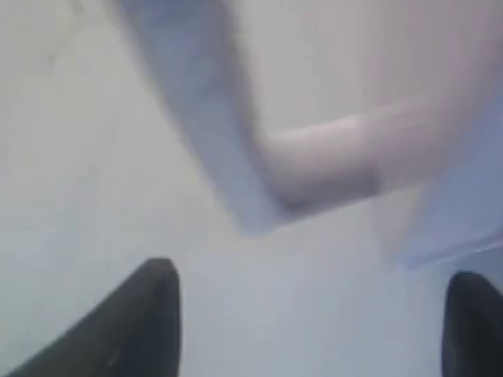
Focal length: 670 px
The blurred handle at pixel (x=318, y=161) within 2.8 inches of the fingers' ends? No
